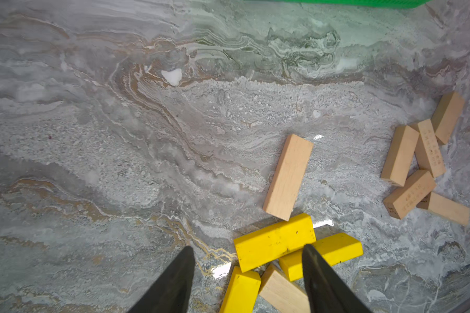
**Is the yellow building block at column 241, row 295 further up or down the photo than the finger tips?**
Down

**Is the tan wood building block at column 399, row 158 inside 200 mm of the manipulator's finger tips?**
No

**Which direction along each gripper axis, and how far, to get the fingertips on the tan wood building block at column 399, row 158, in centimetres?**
Right: 19.9 cm, down: 2.1 cm, forward: 14.2 cm

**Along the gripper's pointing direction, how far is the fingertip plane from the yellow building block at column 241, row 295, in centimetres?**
3.8 cm

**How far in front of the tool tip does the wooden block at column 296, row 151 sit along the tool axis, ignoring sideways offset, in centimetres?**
12.1 cm

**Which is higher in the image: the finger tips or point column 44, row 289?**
The finger tips

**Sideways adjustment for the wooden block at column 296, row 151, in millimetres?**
Right: 56 mm

